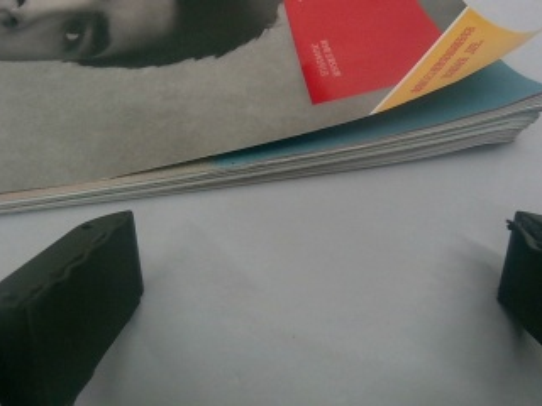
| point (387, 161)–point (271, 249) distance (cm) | 4.3 |
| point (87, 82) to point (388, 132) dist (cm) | 10.2 |
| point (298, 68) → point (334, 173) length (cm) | 4.0 |
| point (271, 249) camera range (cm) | 9.9 |
